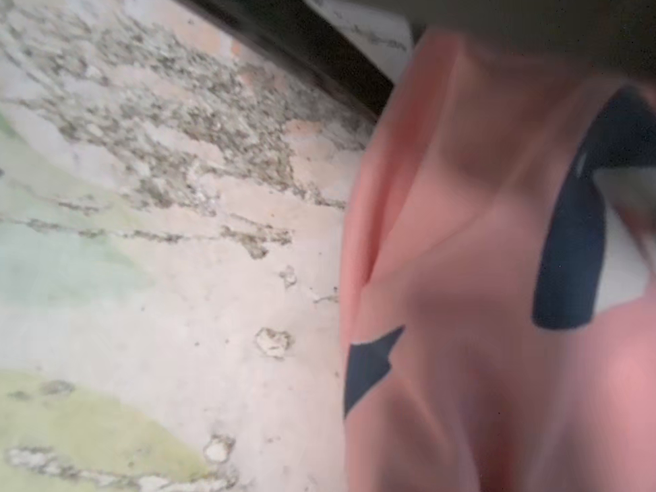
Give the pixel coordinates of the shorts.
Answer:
(525, 416)

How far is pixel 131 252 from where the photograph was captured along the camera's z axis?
113mm

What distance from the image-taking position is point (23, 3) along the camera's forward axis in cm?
12.5

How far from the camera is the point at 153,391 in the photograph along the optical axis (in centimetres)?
10.5

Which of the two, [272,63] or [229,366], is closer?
[229,366]

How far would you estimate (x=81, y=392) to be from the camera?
0.102 meters

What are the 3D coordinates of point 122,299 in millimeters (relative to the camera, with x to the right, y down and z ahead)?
(-43, 12, 110)

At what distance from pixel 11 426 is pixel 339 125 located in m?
0.101

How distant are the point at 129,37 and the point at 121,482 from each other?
0.320ft

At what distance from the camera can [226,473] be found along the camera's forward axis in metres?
0.103

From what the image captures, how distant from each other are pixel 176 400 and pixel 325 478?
0.038 m

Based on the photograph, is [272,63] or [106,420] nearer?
[106,420]

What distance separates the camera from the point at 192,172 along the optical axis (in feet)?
0.404

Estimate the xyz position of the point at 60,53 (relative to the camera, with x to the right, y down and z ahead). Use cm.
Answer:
(-5.9, -4.0, 12.4)

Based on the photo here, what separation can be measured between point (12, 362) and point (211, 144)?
61 mm

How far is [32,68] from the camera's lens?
4.76 inches

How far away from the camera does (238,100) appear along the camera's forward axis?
5.24 inches
